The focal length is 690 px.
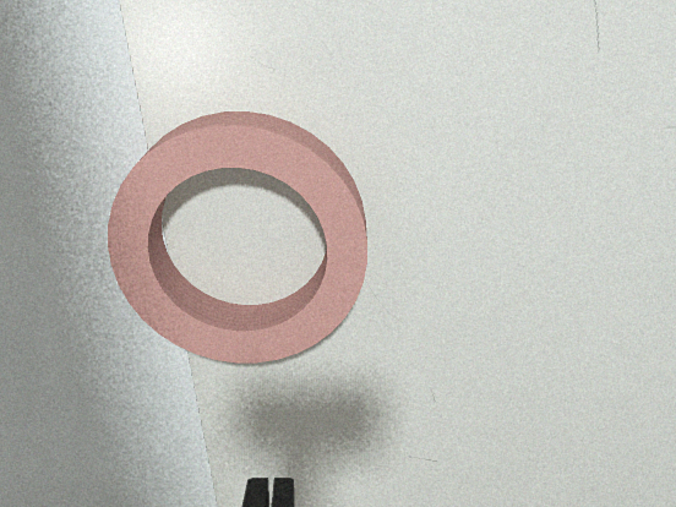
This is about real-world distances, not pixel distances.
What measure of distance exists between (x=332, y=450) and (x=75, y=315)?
0.149m

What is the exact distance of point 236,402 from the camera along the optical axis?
1.164ft

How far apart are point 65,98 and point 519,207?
0.659 feet

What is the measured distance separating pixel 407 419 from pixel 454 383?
1.26 inches

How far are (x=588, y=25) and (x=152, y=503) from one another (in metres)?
0.324

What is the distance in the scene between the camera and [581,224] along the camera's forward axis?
312mm

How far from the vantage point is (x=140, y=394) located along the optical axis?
35.2cm

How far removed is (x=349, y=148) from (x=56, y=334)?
6.74 inches

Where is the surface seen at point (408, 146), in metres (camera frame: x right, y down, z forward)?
(0.030, -0.046, 0.298)

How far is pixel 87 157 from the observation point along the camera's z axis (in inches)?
11.80

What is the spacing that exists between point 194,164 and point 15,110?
0.085 meters

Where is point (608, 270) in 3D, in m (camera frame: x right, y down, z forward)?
(0.124, 0.008, 0.321)

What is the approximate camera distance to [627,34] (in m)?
0.278

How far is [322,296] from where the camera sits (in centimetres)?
30.0

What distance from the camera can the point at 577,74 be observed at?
0.285 metres

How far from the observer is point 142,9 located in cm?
27.5

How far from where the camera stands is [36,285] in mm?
326

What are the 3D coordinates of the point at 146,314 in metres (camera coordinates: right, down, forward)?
(-0.085, 0.027, 0.305)
